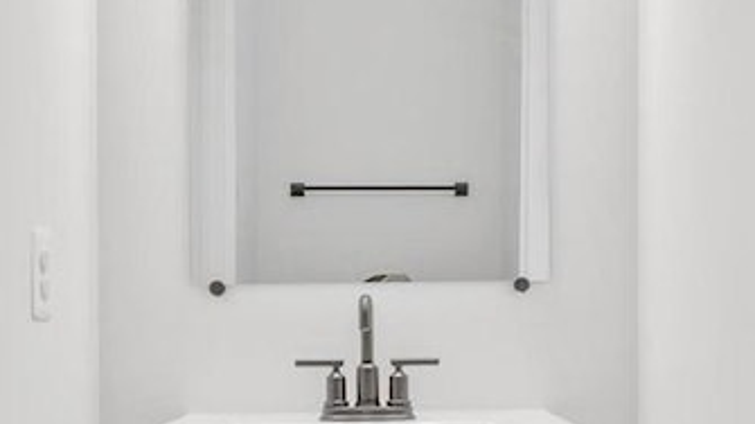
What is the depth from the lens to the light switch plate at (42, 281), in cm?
159.8
